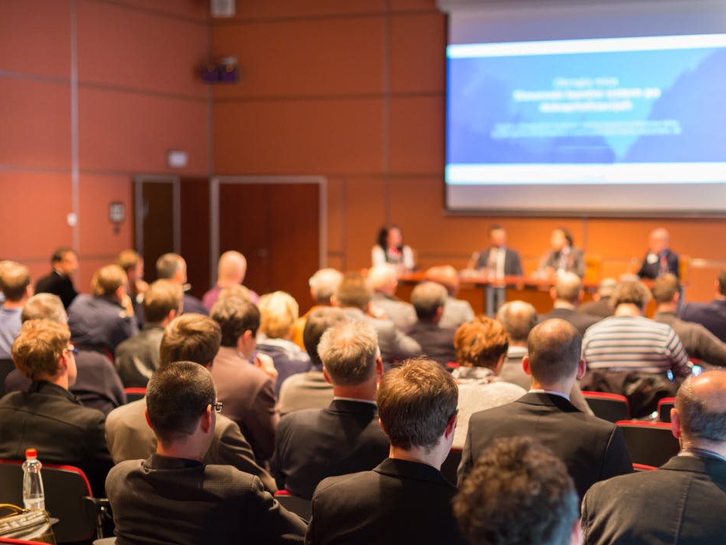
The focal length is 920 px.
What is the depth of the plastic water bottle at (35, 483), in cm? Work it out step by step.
Edges: (31, 448), (34, 510)
Actual span ≈ 22.7 cm
Span in the image = sqrt((34 - 31)^2 + (510 - 448)^2) = 62 px
Depth = focal length * actual span / span in the image = 920 * 22.7 / 62 = 336.8 cm
